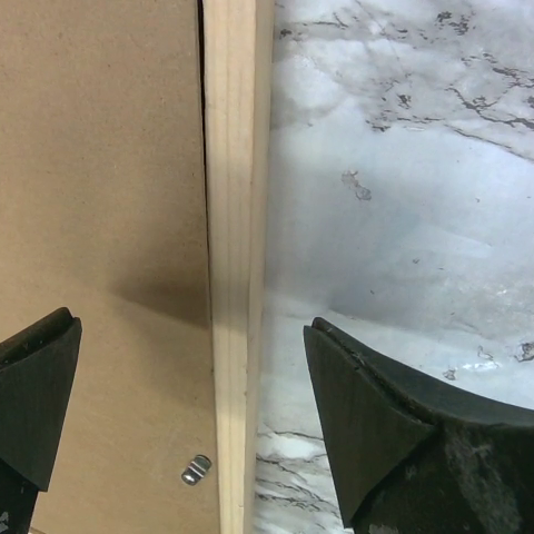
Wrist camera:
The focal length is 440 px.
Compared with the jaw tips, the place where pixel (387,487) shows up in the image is lower.
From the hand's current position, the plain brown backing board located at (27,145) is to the left.
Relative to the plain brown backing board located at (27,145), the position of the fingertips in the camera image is lower.
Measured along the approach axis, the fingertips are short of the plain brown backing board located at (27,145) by 0.063 m.
